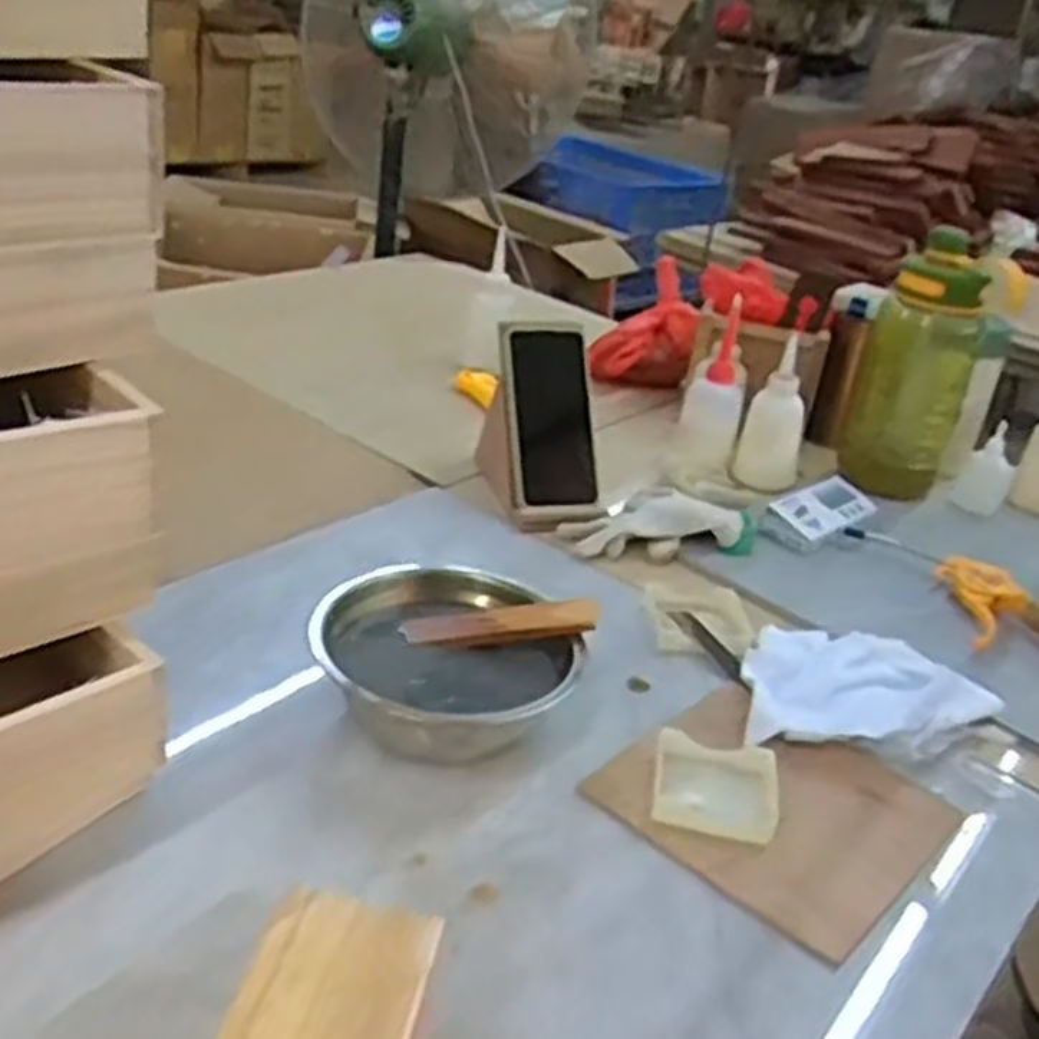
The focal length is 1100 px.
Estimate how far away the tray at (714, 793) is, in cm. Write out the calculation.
Opposite edges: (653, 773), (779, 800)
Actual size: about 8.1 cm
Size in pixels = sqrt((779 - 653)^2 + (800 - 773)^2) = 129 px
Distance = focal length * actual size / size in pixels = 1100 * 8.1 / 129 = 69.1 cm
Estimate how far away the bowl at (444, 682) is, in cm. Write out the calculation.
Opposite edges: (309, 648), (587, 648)
Actual size: about 18.4 cm
Size in pixels = 587 - 309 = 278 px
Distance = focal length * actual size / size in pixels = 1100 * 18.4 / 278 = 72.8 cm
